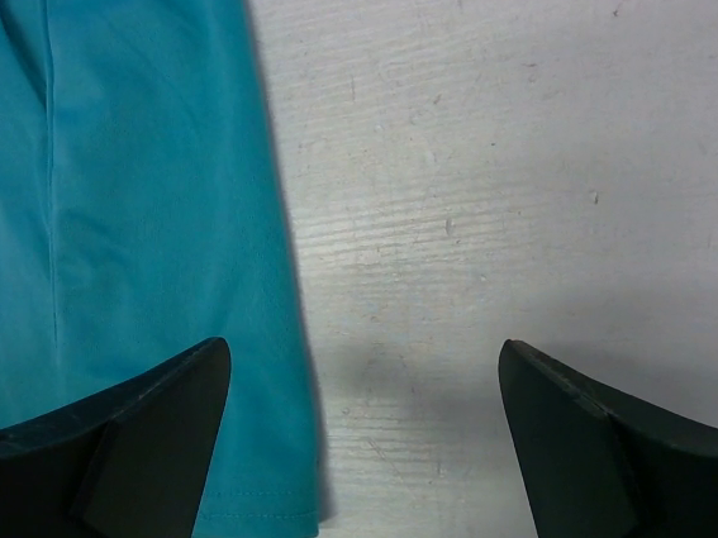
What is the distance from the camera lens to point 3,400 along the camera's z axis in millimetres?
245

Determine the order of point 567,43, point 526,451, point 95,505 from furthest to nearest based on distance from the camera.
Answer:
point 567,43 → point 526,451 → point 95,505

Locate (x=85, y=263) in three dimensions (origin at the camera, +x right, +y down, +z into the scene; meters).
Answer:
(-0.126, -0.002, 0.230)

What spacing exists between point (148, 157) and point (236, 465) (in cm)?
13.9

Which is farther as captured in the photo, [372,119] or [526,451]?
[372,119]

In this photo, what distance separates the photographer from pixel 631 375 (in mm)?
177

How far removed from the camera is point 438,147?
7.73 inches

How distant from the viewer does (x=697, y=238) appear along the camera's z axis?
173mm

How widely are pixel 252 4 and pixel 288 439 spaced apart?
18.6 cm

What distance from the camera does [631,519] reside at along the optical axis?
7.2 centimetres

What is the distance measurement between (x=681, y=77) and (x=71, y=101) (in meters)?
0.25

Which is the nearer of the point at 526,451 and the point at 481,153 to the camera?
the point at 526,451

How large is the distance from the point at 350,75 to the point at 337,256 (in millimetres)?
74

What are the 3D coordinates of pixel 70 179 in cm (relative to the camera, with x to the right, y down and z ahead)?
(-13.3, -4.1, 23.0)

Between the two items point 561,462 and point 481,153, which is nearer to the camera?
point 561,462

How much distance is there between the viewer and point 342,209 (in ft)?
0.67

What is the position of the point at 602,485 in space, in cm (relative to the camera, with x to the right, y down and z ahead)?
(4.0, 3.6, 8.1)

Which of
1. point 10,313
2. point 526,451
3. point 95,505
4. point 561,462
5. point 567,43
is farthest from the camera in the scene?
point 10,313

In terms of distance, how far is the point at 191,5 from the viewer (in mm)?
219

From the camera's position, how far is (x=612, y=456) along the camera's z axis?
77 millimetres

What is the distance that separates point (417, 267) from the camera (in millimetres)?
197

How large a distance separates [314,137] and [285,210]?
33 millimetres

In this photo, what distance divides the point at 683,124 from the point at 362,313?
135mm
